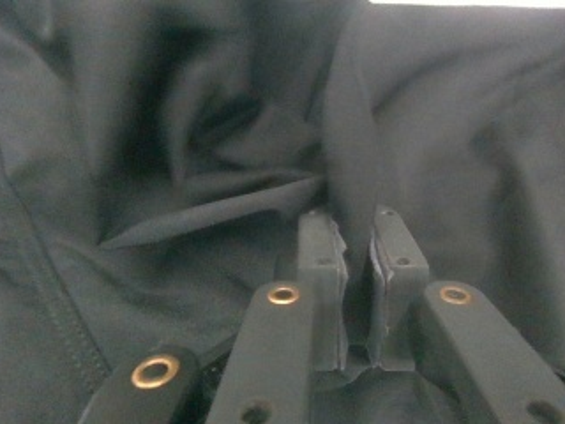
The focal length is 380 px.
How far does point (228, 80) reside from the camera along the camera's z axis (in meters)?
0.16

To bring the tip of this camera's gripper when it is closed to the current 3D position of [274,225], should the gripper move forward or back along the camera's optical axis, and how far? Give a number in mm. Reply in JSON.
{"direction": "forward", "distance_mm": 22}

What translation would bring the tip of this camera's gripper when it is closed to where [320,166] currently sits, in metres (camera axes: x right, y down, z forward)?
(-0.002, -0.025, 0.039)

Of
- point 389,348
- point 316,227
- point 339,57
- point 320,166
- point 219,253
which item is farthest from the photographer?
point 339,57

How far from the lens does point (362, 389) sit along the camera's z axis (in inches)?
4.17

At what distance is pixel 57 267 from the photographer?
11.1 cm

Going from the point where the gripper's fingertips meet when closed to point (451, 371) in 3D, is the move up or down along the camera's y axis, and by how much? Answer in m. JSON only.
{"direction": "down", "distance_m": 0.017}

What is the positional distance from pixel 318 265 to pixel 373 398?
0.164ft

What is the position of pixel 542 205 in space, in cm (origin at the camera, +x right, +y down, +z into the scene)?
(12.8, -0.3, 18.0)

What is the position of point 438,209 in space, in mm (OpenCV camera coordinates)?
(72, -1, 172)

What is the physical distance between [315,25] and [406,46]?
5.4 cm

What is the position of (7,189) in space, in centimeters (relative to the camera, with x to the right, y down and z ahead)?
(-8.1, -0.7, 11.8)

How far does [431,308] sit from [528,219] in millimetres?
142

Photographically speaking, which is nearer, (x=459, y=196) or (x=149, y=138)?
(x=149, y=138)

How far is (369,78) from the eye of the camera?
18.5 centimetres

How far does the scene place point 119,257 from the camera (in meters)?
0.12

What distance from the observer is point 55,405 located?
0.09m

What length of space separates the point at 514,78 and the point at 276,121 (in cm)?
14.5

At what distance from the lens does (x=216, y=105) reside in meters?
0.16

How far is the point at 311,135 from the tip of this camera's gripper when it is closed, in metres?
0.06

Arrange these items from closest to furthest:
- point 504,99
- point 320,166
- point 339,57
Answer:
1. point 320,166
2. point 339,57
3. point 504,99

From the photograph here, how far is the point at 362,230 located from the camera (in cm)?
11.0

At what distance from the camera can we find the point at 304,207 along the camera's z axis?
0.437 ft

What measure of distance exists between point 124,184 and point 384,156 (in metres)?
0.11

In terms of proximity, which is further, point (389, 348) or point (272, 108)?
point (272, 108)

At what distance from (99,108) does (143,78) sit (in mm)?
20
